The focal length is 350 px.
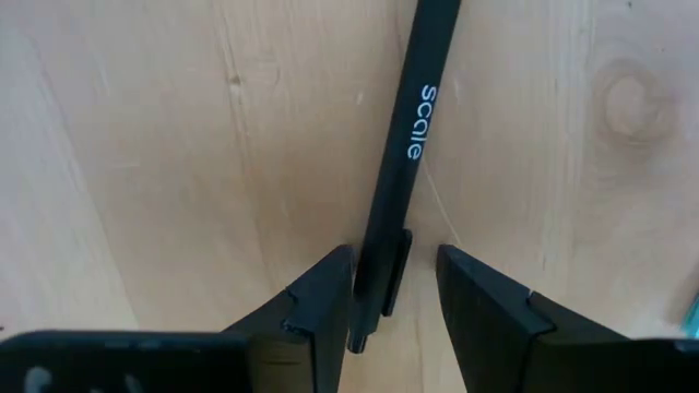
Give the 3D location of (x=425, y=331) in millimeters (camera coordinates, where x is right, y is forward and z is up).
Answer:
(23, 112, -41)

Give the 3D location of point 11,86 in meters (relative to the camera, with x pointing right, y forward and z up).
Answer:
(-0.083, 0.086, 0.028)

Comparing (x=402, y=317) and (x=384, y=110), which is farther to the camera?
(x=402, y=317)

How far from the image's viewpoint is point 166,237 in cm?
9.9

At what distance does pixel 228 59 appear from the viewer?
3.34 inches

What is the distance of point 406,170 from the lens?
91 mm

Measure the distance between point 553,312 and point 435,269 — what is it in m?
0.043

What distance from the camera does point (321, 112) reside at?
89 mm

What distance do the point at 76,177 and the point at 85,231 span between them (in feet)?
0.052

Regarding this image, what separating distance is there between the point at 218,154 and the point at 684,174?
0.127m

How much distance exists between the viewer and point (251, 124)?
0.295 feet

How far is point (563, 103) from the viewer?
90 millimetres

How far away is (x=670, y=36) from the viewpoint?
0.085 metres

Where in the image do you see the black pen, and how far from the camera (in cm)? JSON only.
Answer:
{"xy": [399, 187], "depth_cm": 9.2}

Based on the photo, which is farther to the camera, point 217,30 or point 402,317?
point 402,317

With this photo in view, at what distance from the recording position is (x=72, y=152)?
91 millimetres

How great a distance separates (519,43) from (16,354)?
104mm
